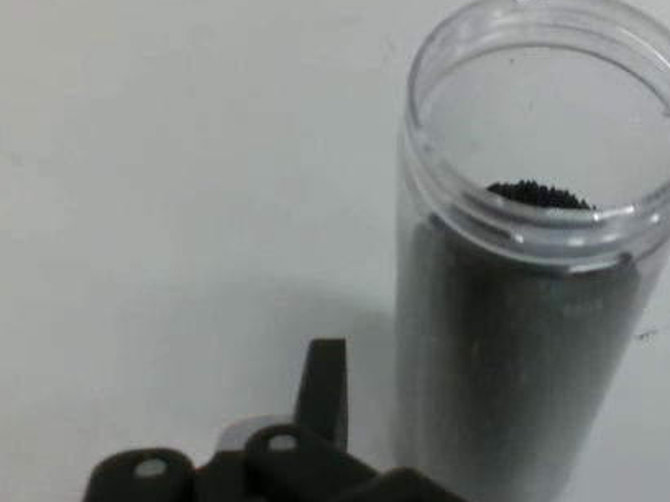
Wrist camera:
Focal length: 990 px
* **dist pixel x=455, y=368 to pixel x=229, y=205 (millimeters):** 181
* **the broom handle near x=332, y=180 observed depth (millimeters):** broom handle not visible
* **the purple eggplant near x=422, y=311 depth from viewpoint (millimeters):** can't see any purple eggplant
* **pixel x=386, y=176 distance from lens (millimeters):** 408
